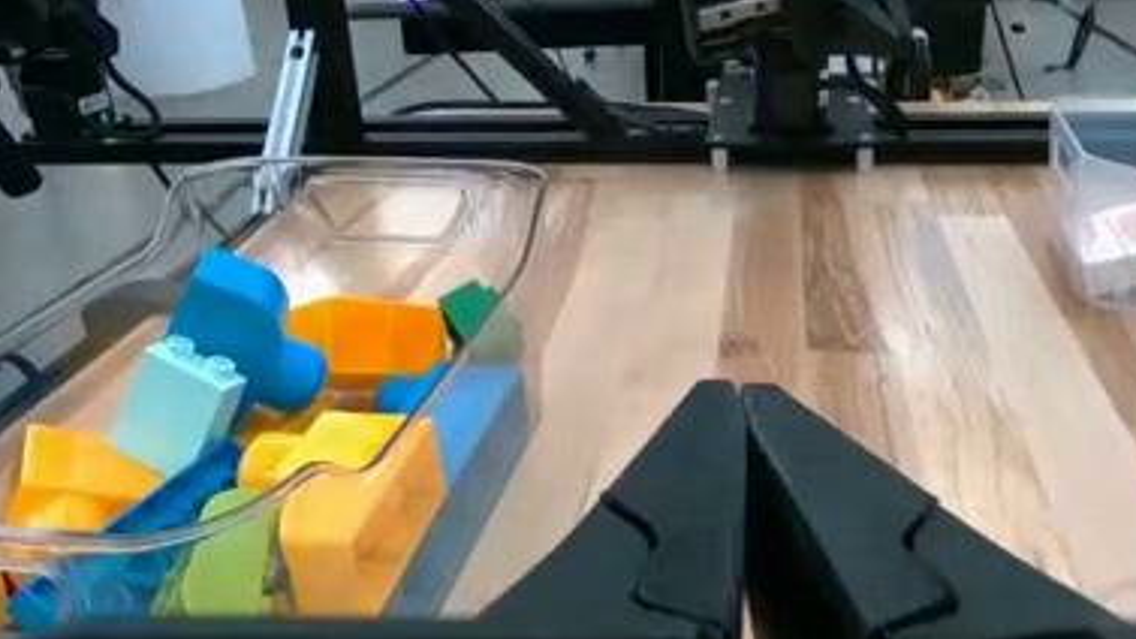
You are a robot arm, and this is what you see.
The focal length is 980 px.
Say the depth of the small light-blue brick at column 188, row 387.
0.325 m

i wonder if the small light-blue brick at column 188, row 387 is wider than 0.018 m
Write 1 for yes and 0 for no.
1

